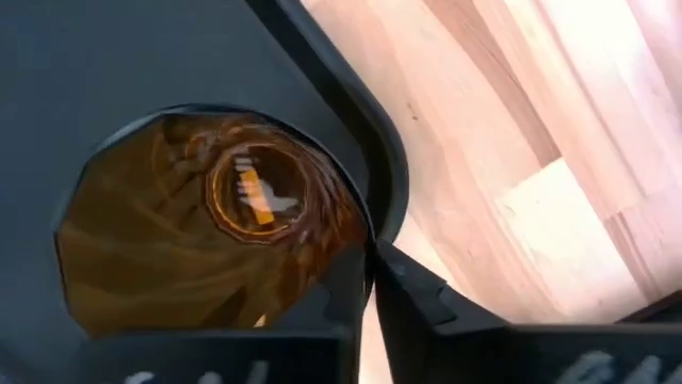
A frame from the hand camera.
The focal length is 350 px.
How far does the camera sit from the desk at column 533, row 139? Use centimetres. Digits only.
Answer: 19.8
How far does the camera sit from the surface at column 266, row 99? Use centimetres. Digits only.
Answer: 20.0
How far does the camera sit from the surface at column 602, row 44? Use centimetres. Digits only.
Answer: 18.6
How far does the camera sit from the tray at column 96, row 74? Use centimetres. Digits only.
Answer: 20.1
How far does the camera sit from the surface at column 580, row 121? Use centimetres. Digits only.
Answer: 19.5
